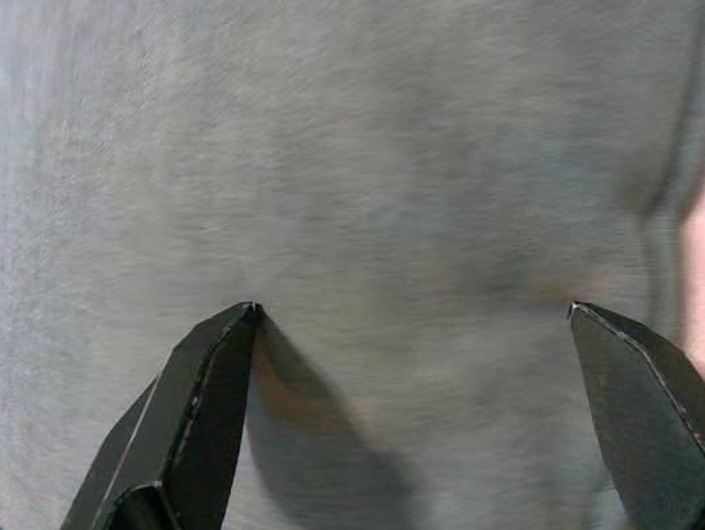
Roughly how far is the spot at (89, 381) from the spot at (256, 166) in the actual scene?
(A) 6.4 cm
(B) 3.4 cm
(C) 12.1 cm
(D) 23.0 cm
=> (A)
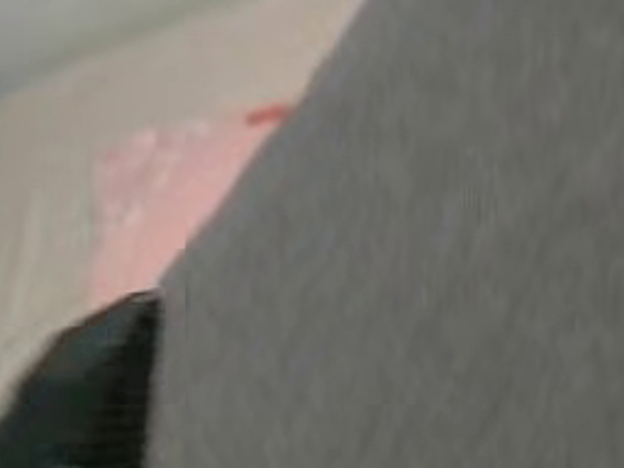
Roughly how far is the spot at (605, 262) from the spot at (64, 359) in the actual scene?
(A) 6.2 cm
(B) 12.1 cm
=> (B)
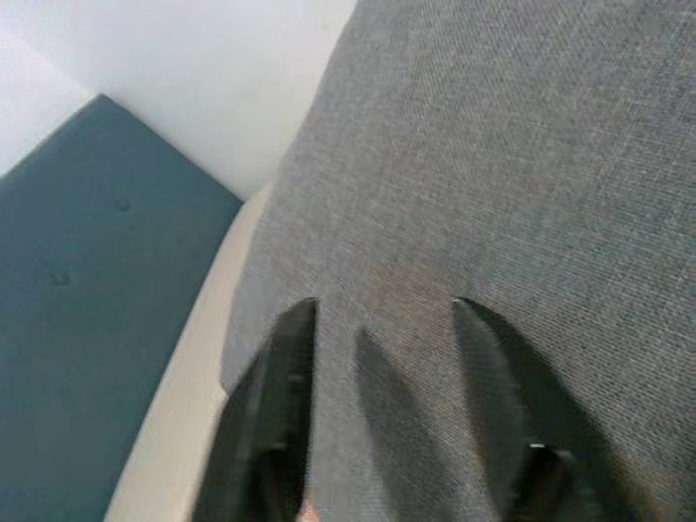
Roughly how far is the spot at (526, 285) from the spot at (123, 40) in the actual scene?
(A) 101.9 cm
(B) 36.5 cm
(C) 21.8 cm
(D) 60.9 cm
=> (A)
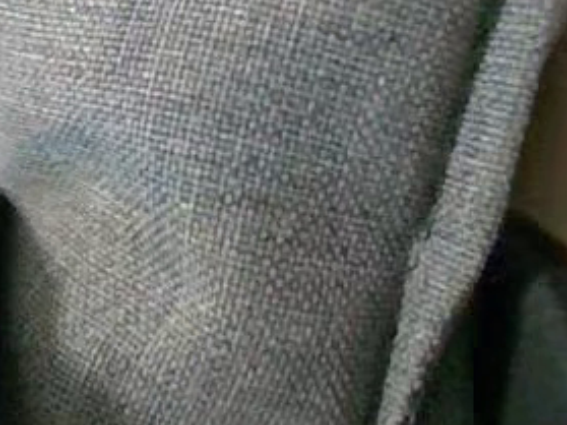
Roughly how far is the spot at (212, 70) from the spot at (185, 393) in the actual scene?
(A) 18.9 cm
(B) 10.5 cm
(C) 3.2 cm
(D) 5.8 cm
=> (C)
